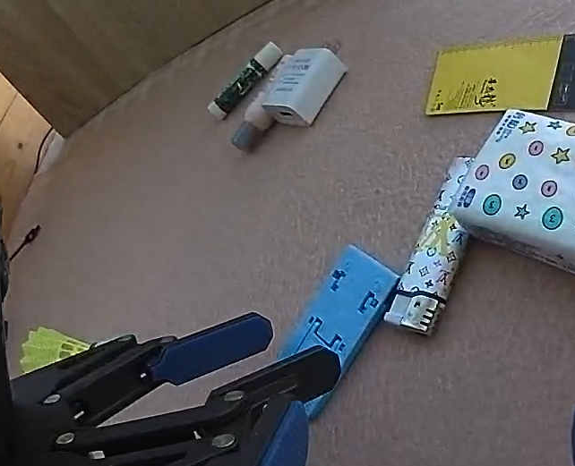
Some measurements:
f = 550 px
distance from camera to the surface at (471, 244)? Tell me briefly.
Roughly 224mm.
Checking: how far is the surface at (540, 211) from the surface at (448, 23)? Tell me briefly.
About 177mm, straight-line.
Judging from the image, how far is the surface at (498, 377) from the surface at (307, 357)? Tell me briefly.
They're about 73mm apart.
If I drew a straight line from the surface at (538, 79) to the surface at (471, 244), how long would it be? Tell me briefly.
About 91mm.
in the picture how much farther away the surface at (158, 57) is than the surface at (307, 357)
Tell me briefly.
Something like 388mm.
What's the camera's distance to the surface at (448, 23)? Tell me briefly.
It's about 307mm away.
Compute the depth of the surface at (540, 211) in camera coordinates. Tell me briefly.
Maybe 177mm.
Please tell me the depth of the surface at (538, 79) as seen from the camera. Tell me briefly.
239mm from the camera.
